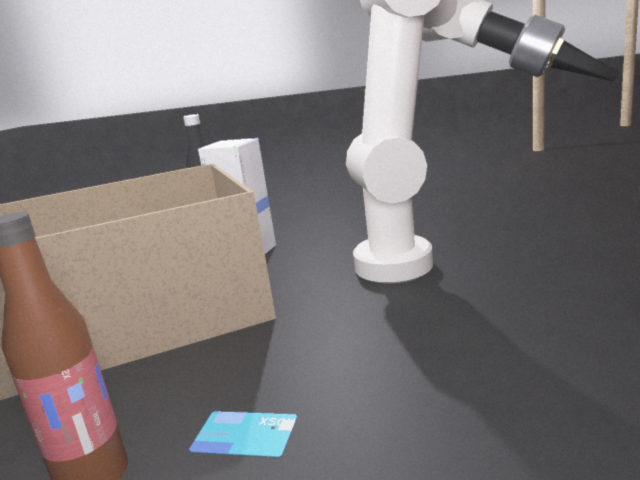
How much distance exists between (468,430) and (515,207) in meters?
0.631

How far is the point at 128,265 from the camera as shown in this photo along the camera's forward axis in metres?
0.599

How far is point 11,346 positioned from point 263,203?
1.849 feet

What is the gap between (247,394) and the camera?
0.535 meters

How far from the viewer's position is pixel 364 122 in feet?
2.351

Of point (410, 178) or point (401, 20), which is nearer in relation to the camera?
point (401, 20)

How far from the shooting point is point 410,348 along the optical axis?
0.576 meters

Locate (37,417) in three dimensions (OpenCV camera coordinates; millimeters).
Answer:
(-215, 135, 402)

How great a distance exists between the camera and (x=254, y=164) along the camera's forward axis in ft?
2.908

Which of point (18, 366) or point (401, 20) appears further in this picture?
point (401, 20)

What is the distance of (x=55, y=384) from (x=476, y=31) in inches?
28.49

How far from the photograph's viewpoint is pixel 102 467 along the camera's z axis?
1.409ft

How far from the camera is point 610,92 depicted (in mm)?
2303

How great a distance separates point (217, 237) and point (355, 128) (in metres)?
1.740

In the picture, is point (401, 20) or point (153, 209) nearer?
point (401, 20)

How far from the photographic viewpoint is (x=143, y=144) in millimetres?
2754

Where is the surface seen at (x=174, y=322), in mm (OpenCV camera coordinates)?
(-175, 99, 637)
